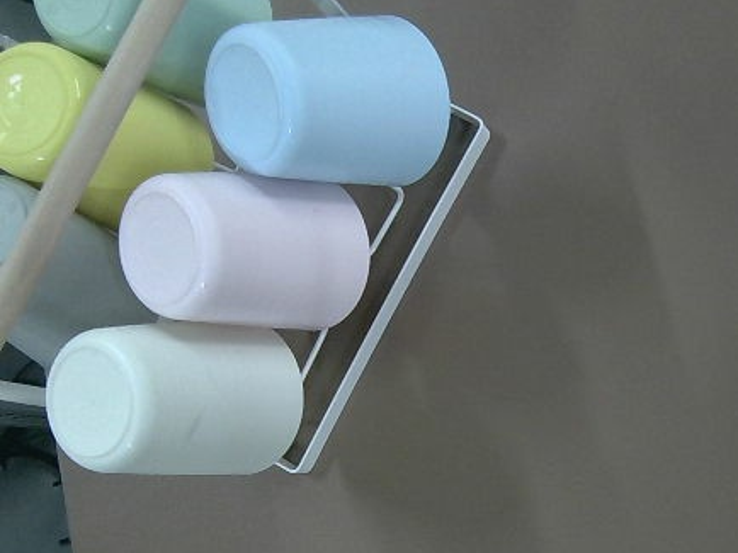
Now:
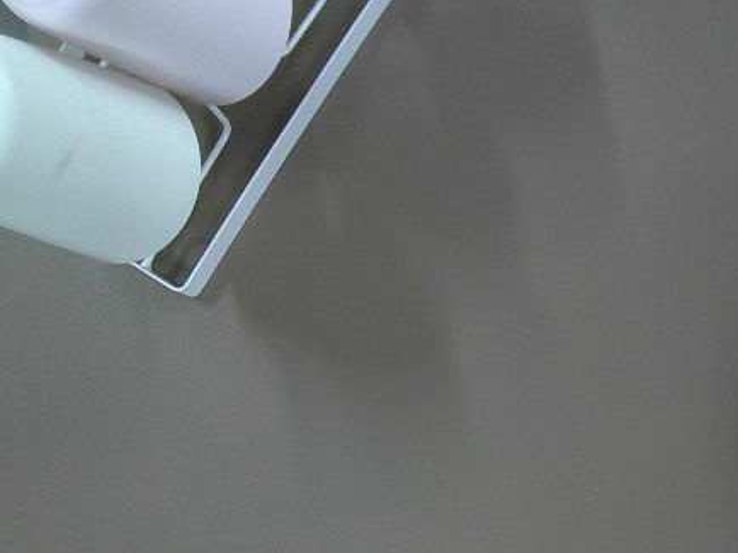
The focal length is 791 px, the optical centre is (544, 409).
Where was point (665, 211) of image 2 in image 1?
[721, 371]
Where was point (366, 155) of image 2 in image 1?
[445, 337]
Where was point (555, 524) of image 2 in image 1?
out of view
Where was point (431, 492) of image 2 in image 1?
out of view
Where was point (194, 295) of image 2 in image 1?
[307, 471]
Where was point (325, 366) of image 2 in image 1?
[422, 530]
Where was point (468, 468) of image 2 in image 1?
out of view
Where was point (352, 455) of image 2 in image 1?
out of view
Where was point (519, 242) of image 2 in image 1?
[587, 408]
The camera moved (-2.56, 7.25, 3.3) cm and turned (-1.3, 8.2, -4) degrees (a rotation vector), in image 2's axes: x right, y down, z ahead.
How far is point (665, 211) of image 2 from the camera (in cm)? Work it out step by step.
In image 1: (721, 371)
Lens distortion: small
Without the rotation = (721, 371) rotated by (1.3, -8.2, 4) degrees = (608, 362)
Shift in y = 362 - 211 = 151 px
Pixels from centre = 362 - 409 = -47 px
Depth = (focal length × move down - pixels from centre × move ahead) / shift = (791 × 7.25 - (-47) × 3.3) / 151 = (5734.75 - (-155.1)) / 151 = 5889.85 / 151 = 39.0 cm
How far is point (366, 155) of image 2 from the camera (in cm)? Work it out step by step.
In image 1: (445, 337)
Lens distortion: small
Without the rotation = (445, 337) rotated by (1.3, -8.2, 4) degrees = (333, 306)
Shift in y = 306 - 155 = 151 px
Pixels from centre = 306 - 409 = -103 px
Depth = (focal length × move down - pixels from centre × move ahead) / shift = (791 × 7.25 - (-103) × 3.3) / 151 = (5734.75 - (-339.9)) / 151 = 6074.65 / 151 = 40.2 cm
